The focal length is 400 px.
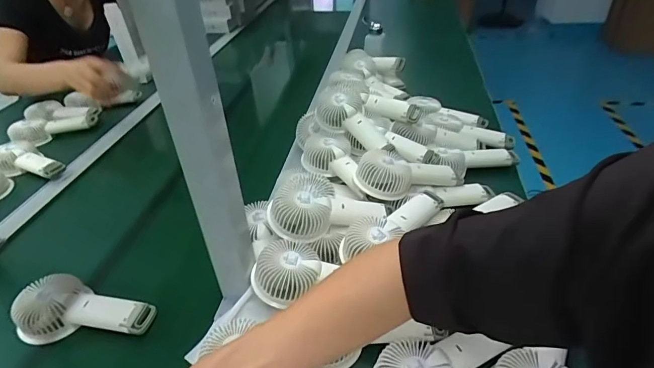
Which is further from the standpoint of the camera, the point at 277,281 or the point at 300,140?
the point at 300,140

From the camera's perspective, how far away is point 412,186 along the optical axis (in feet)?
2.066

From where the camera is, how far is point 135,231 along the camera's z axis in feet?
1.900

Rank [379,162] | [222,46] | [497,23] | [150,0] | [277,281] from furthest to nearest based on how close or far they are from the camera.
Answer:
[497,23] > [222,46] > [379,162] > [277,281] > [150,0]

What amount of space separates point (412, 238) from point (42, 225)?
0.714 meters

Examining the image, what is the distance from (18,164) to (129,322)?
19.58 inches

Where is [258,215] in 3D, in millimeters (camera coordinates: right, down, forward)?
(-102, 47, 596)

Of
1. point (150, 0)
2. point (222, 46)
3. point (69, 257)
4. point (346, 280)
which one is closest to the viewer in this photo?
point (150, 0)

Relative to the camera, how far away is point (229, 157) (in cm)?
42.1

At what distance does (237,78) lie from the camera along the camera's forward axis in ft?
5.158

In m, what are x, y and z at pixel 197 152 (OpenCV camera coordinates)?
(-0.129, -0.032, 0.395)

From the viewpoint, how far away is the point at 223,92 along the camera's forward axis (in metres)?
1.646

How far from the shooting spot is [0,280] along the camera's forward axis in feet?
2.027

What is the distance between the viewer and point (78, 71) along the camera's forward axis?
0.802 m

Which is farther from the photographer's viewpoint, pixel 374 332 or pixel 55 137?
pixel 55 137

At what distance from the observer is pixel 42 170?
0.746 m

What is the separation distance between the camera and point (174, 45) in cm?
33.0

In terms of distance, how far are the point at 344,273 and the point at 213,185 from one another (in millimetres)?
166

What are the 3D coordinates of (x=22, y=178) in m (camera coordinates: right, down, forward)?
(-0.583, -0.011, 0.759)

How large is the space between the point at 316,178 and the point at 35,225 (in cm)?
53.9

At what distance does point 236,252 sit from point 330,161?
0.789 feet

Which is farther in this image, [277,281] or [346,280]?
[277,281]

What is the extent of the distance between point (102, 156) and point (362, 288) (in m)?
0.636
